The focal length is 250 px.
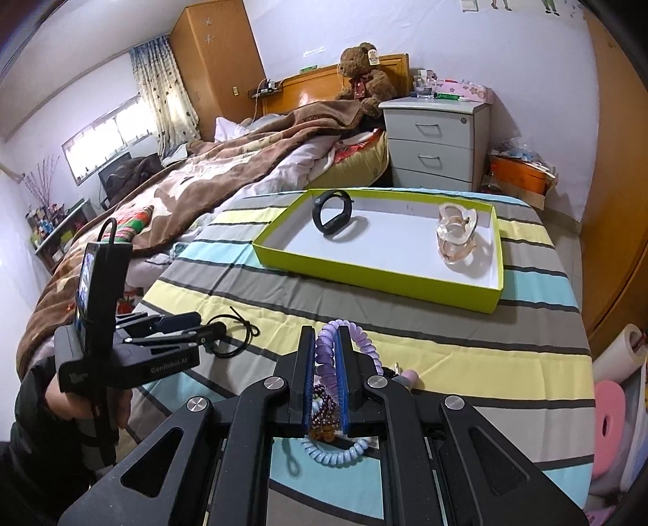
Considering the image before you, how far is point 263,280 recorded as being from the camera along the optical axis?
0.29 metres

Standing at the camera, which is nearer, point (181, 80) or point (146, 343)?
point (146, 343)

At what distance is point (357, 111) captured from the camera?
1007mm

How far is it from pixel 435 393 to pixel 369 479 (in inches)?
3.14

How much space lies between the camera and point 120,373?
0.372ft

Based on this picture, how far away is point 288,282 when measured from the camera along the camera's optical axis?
0.28 metres

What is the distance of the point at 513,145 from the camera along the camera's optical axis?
0.82 metres

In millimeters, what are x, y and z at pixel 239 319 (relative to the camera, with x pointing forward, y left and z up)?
(254, 88, -51)

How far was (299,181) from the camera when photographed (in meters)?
0.76

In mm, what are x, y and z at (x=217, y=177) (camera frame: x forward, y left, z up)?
(889, 420, 378)

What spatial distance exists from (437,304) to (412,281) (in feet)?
0.12

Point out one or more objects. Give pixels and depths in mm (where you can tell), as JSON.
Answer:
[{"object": "purple coil hair tie", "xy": [330, 359]}, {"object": "pale blue coil tie", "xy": [336, 451]}, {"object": "dark bead bracelet", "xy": [325, 412]}, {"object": "clear amber bracelet", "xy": [456, 235]}, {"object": "black wristband", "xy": [332, 214], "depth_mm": 369}, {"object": "white nightstand", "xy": [434, 141], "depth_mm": 808}]

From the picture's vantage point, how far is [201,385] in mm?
203

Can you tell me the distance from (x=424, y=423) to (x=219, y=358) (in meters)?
0.21

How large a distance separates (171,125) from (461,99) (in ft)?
8.73

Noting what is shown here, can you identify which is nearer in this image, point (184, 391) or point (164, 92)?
point (184, 391)

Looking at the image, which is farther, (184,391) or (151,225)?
(151,225)

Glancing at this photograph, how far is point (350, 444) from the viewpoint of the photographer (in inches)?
5.72
